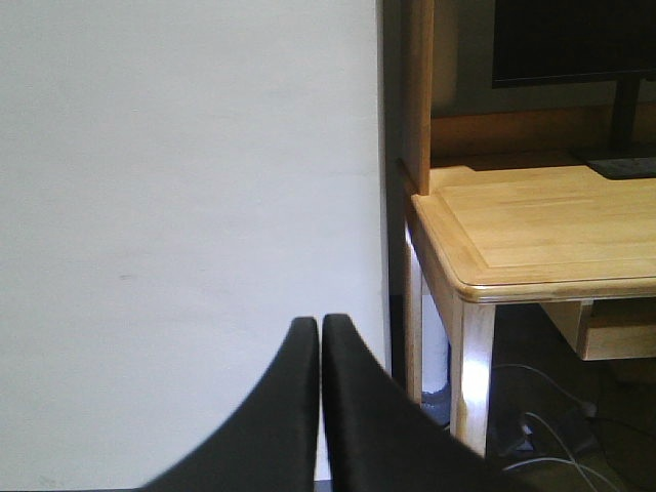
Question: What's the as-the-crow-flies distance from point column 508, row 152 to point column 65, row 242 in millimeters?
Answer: About 837 millimetres

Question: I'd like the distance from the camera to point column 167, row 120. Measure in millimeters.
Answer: About 791 millimetres

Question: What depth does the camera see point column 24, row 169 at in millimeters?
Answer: About 825 millimetres

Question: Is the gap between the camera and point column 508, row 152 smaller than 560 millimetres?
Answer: No

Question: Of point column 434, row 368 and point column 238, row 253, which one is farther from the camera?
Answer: Point column 434, row 368

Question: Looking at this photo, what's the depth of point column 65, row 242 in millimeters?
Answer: About 873 millimetres

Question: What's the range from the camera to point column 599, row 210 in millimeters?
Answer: About 719 millimetres

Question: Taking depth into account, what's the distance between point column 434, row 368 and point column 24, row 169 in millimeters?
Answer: About 980 millimetres

